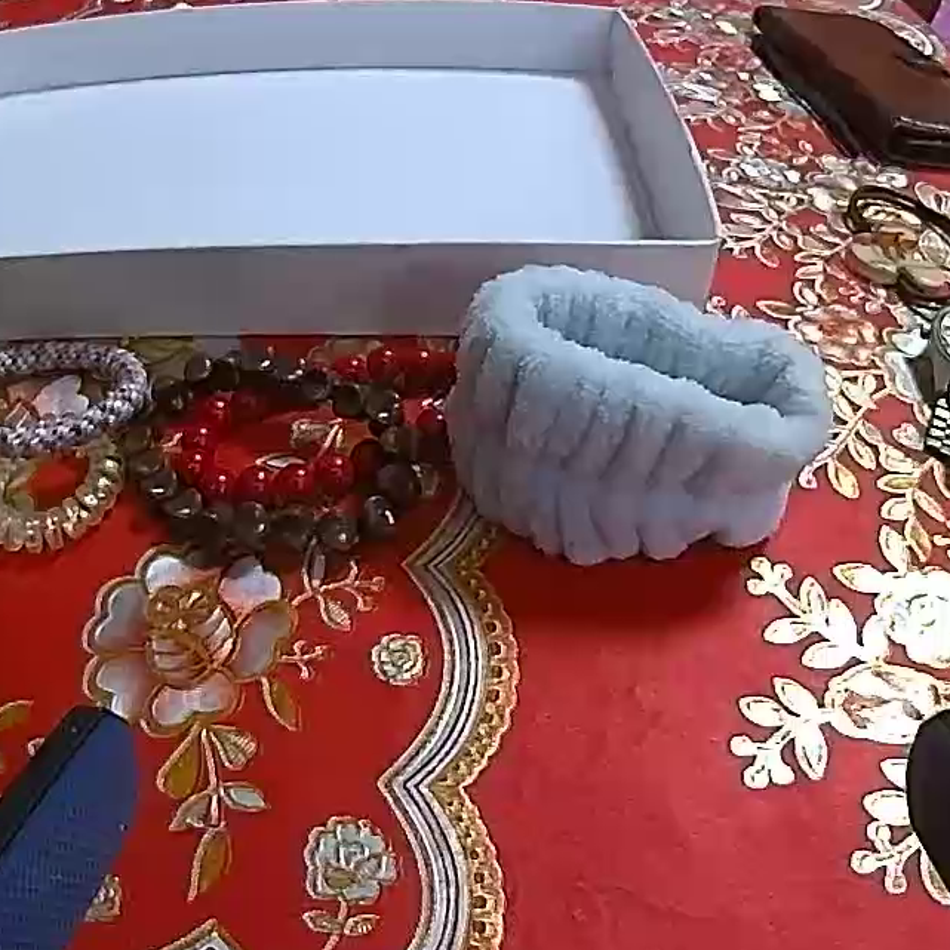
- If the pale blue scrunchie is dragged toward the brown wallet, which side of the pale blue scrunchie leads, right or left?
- Right
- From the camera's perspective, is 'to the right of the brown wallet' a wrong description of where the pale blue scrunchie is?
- Yes
